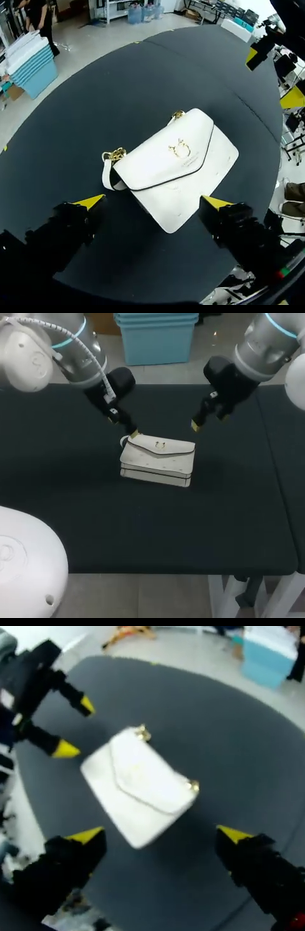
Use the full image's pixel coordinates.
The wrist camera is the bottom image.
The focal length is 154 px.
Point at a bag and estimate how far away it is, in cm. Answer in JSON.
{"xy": [139, 783], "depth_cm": 25.6}
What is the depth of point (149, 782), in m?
0.25
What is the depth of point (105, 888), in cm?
25.3
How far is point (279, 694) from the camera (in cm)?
124.3
